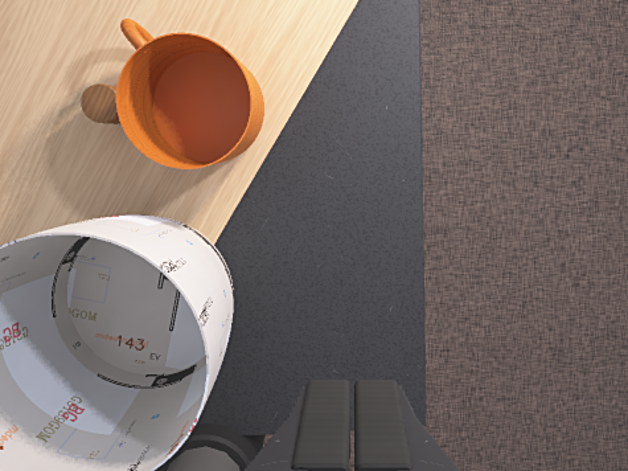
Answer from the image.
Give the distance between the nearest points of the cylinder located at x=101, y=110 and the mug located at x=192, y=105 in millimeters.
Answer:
16 millimetres
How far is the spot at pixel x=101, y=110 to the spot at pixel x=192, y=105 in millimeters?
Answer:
71 millimetres
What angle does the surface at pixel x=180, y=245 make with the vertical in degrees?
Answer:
3 deg
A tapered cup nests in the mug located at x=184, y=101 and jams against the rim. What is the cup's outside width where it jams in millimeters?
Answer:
95 millimetres
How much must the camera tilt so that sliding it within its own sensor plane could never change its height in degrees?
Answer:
11 deg
